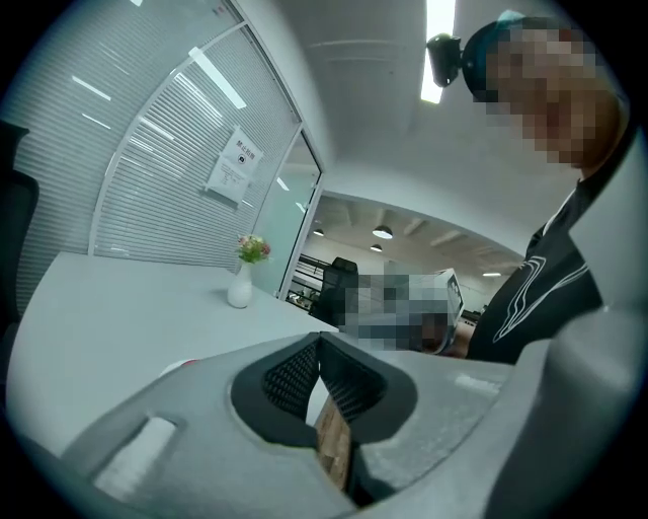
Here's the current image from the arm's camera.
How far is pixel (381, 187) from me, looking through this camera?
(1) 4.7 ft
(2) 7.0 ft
2

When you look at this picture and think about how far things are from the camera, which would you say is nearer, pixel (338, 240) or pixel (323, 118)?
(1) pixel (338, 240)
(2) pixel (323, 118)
2

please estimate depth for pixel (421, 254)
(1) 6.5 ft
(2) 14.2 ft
2

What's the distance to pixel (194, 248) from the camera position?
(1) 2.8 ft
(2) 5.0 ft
1

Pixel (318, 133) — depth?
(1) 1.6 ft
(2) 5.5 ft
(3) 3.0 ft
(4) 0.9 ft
2

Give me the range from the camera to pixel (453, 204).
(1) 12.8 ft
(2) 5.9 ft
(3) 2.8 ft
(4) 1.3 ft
2

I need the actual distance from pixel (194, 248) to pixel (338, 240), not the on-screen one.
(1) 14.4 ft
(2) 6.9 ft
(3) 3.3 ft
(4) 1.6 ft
1

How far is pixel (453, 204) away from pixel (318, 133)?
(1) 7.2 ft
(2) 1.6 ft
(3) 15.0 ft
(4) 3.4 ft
1

